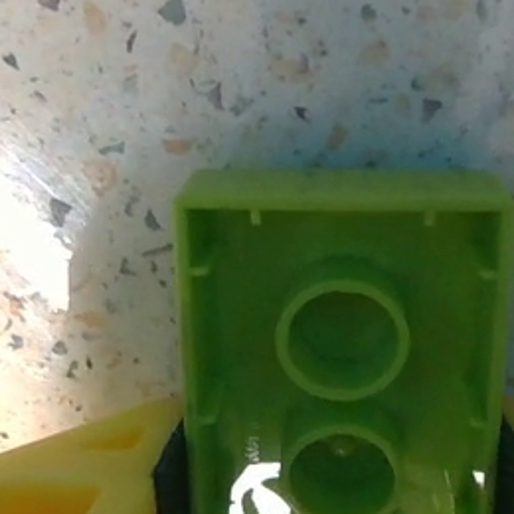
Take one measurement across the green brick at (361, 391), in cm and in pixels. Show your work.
Actual span: about 3.2 cm
Edge pixels: (185, 394), (503, 389)
Apparent span = sqrt((503 - 185)^2 + (394 - 389)^2) = 318 px
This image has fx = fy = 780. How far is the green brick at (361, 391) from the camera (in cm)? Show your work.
Depth = focal length * actual span / apparent span = 780 * 3.2 / 318 = 7.8 cm
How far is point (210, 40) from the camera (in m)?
0.081
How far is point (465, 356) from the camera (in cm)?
8.1
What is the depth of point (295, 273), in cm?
8.0
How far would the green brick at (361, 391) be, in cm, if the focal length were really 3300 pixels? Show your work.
Depth = focal length * actual span / apparent span = 3300 * 3.2 / 318 = 33.2 cm
